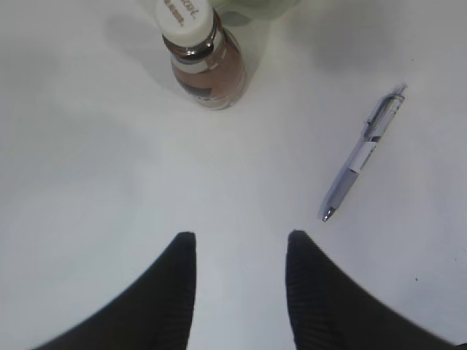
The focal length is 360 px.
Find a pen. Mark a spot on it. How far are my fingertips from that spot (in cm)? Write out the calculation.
Where the fingertips would meet: pixel (240, 257), depth ≈ 12.0 cm
Pen: pixel (390, 105), depth ≈ 33.9 cm
Forward = object depth − fingertip depth = 33.9 − 12.0 = 21.9 cm
Right of the fingertips ≈ 14.4 cm
Down from the fingertips ≈ -8.6 cm
Distance = √(forward² + right² + down²) = √(21.9² + 14.4² + (-8.6)²) = 27.6 cm
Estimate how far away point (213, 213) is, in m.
0.361
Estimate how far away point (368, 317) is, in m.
0.072
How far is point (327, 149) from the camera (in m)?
0.352
